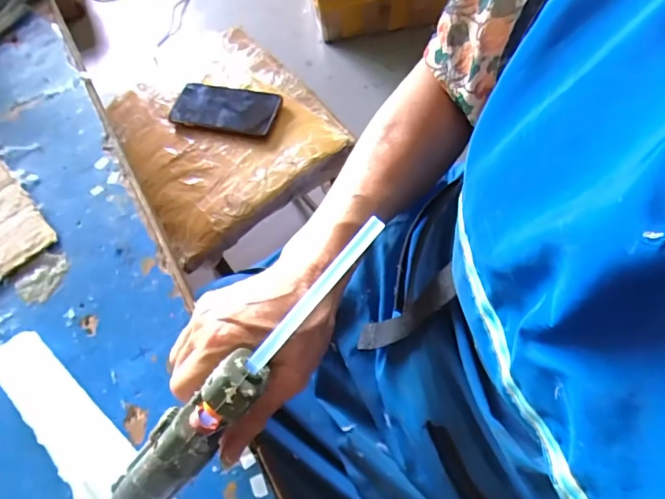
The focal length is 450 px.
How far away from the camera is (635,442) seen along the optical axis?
0.17 m

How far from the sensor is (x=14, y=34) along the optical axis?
487 mm

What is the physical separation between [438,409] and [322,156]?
16.57 inches

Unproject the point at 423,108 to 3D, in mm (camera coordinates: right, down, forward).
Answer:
(65, -100, 316)

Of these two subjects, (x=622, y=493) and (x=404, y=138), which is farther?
(x=404, y=138)

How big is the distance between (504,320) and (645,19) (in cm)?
13.6

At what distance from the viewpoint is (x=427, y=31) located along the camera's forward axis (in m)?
1.39

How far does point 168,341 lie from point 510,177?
0.25 metres

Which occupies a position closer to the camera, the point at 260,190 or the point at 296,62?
the point at 260,190

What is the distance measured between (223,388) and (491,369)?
5.44 inches

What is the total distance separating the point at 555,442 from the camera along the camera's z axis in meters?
0.20

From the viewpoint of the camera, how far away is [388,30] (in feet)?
4.39

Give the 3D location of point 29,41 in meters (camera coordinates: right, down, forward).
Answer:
(-0.327, -0.224, 0.481)

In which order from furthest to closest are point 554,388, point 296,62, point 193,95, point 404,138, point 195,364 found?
point 296,62 > point 193,95 > point 404,138 > point 195,364 > point 554,388

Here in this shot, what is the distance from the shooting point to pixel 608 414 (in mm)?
172

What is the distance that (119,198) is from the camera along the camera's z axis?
1.242 feet

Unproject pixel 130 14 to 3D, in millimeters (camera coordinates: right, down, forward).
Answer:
(-708, -821, 1561)

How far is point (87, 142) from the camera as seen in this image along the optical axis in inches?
16.13

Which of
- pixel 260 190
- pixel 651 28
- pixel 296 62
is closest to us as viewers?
pixel 651 28

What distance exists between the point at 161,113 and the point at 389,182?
1.778ft

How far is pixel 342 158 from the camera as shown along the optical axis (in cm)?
65.0

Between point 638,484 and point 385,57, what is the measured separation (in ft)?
4.76

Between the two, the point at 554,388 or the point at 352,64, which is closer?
the point at 554,388
